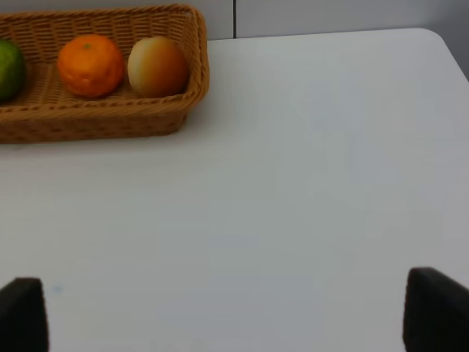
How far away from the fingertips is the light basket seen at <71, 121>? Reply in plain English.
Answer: Straight-line range from the fingertips to the light basket seen at <71, 121>: 417 millimeters.
